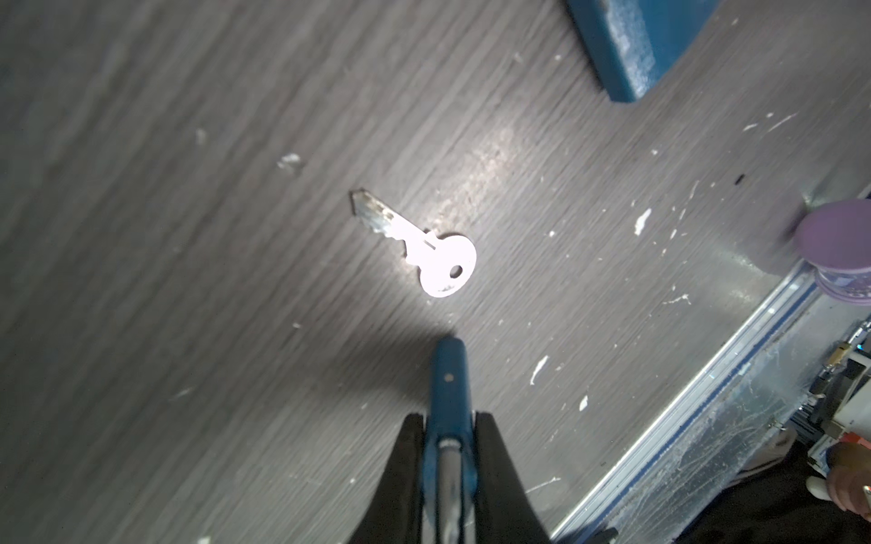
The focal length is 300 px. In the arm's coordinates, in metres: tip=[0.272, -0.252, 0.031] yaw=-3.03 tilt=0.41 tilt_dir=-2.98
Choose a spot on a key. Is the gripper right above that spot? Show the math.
Key: pixel (446, 257)
Spot straight below the gripper: (421, 386)
Error right in the image ~ 0.008 m
Error up in the image ~ 0.047 m
Image right, in the arm's axes = (cos(yaw), sin(yaw)) = (cos(-3.03), sin(-3.03)) = (-0.994, -0.111)
Image up, in the arm's axes = (-sin(yaw), cos(yaw)) = (0.111, -0.994)
Move = error right * image right + error up * image up = 0.008 * (-0.994, -0.111) + 0.047 * (0.111, -0.994) = (-0.003, -0.048) m
Goal = tip + move = (0.272, -0.252) + (-0.003, -0.048) = (0.269, -0.300) m
Length of the move = sqrt((-0.003)**2 + (-0.048)**2) = 0.048 m
Lined up (within 0.02 m)? 0.048 >= 0.02, so no
